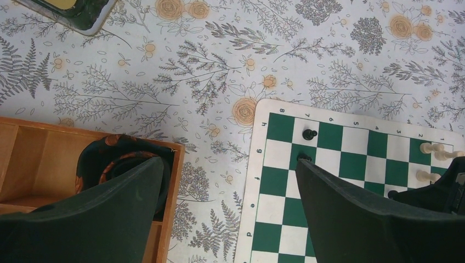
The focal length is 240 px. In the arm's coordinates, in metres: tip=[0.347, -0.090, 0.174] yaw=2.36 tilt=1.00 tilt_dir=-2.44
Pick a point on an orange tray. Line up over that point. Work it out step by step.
Orange tray: at (33, 159)
Going straight down, the gripper lands at: (214, 163)
Offset right in the picture ≈ -0.213 m
Offset up in the picture ≈ 0.004 m
Picture right, in the arm's axes = (cos(yaw), sin(yaw)) = (cos(2.36), sin(2.36)) = (-0.710, 0.704)
Picture up, in the arm's axes = (-sin(yaw), cos(yaw)) = (-0.704, -0.710)
Move = offset right · picture right + offset up · picture up = -0.213 · (-0.710, 0.704) + 0.004 · (-0.704, -0.710) = (0.148, -0.153) m
New position = tip + move = (0.347, -0.090) + (0.148, -0.153) = (0.495, -0.243) m
Length of the move = √(0.148² + (-0.153)²) = 0.213 m
Lined up before moving (within 0.02 m)? 0.213 ≥ 0.02, so no
